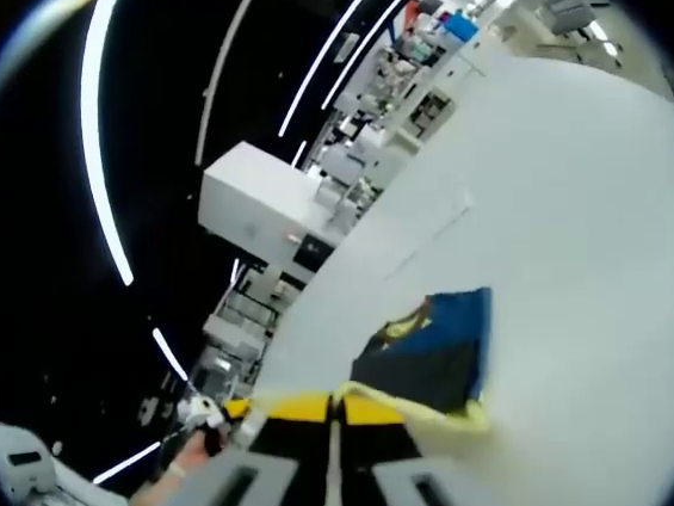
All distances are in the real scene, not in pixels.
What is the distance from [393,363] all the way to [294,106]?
531.2cm

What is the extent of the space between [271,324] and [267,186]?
14.396ft

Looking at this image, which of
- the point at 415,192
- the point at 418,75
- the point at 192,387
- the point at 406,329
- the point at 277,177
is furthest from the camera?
the point at 192,387

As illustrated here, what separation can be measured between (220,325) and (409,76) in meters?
7.59

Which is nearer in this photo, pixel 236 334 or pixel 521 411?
pixel 521 411

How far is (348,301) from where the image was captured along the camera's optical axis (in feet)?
2.65

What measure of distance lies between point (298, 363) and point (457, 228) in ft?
2.63

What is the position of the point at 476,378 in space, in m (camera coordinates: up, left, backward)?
(-0.138, -0.160, -0.226)

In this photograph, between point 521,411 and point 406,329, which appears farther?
point 406,329

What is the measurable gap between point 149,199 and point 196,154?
85.0 cm

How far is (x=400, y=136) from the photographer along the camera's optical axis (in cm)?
275.3

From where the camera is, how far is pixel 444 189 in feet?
1.94

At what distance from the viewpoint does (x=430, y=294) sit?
0.43 meters

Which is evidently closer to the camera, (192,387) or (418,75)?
(418,75)

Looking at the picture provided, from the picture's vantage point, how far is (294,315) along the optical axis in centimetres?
163.5

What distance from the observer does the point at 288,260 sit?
3528mm

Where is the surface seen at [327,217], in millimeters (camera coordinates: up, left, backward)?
(469, 125, -3325)

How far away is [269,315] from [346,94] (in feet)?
21.74

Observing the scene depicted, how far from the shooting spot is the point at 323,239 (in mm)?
3135

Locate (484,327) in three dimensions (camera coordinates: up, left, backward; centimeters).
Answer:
(-8.9, -18.7, -26.6)

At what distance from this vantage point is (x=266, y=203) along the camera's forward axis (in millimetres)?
2999

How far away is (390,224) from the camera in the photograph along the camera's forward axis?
843 mm

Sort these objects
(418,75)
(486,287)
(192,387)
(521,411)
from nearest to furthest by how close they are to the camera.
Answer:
(521,411) → (486,287) → (418,75) → (192,387)
